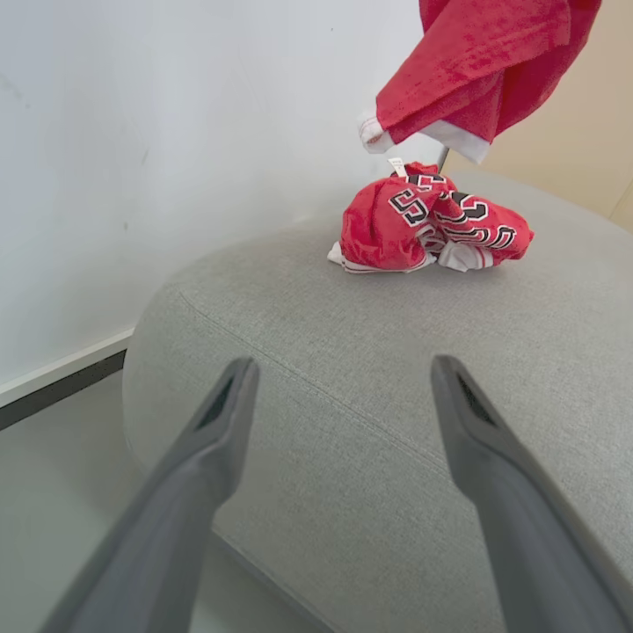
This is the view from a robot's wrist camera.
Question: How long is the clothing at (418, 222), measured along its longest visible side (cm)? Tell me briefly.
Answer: I make the clothing at (418, 222) about 17.9cm.

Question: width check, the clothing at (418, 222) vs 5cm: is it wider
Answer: yes

